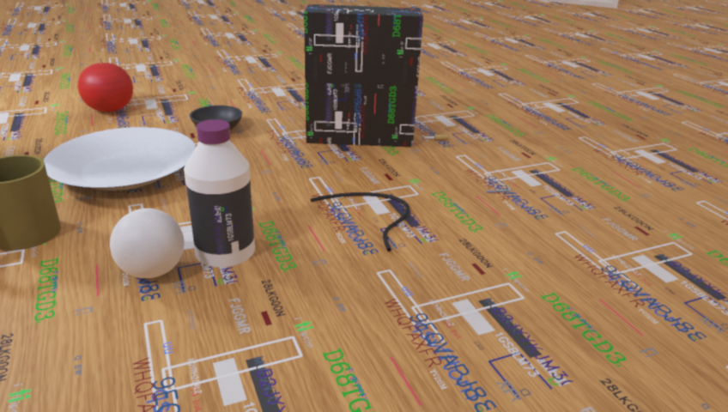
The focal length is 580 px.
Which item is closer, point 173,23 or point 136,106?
point 136,106

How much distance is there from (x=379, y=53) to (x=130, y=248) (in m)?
0.43

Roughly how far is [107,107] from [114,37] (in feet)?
1.76

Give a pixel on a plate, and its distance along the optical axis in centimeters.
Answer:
(119, 158), 79.0 centimeters

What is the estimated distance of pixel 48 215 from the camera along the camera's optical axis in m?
0.61

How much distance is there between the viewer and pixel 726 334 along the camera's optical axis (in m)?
0.52

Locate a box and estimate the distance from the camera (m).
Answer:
(361, 74), 0.812 m

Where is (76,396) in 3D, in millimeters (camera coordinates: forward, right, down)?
(438, -216, 143)

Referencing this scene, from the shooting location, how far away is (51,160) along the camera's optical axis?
737mm

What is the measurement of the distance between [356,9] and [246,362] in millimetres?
515

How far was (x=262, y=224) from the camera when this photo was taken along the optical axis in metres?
0.66

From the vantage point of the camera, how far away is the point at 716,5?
2026 mm

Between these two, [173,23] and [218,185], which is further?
[173,23]

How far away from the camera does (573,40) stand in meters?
1.49

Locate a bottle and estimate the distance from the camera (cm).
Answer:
[219,197], 54.9 cm

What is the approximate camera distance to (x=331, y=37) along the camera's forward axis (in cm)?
78.8

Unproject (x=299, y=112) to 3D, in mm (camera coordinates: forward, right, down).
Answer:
(979, -109, -158)

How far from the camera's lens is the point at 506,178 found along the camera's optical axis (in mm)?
786

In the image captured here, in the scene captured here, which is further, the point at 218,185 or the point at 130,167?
the point at 130,167

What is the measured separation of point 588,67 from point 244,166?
979mm

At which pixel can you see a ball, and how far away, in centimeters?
[147, 243], 52.8 centimeters
